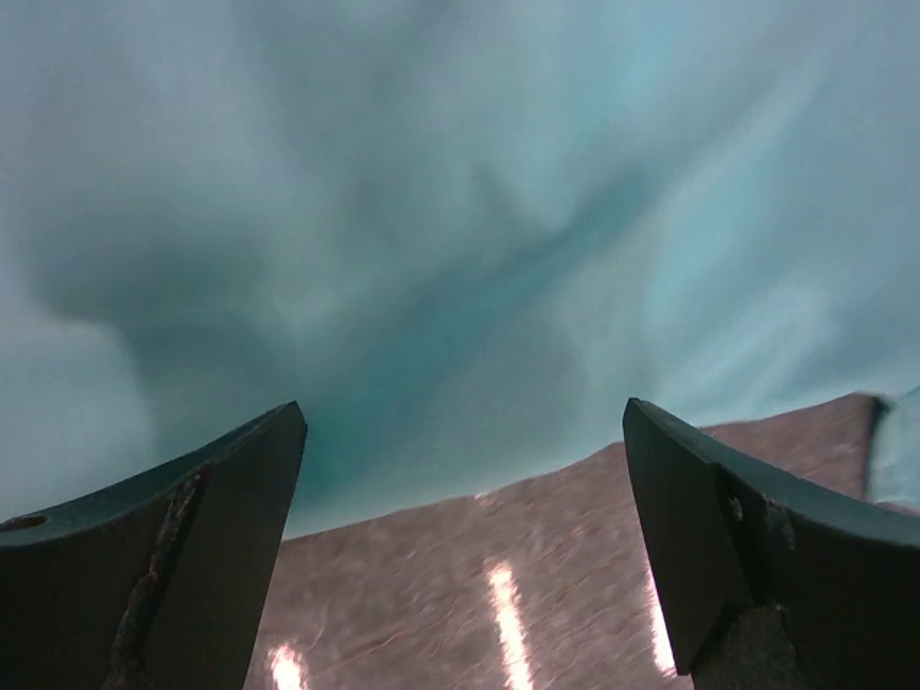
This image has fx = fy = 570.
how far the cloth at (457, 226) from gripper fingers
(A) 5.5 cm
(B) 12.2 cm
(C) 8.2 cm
(A)
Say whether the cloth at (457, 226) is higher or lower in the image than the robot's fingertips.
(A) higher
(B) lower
(A)
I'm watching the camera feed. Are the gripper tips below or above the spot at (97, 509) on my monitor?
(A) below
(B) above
(B)
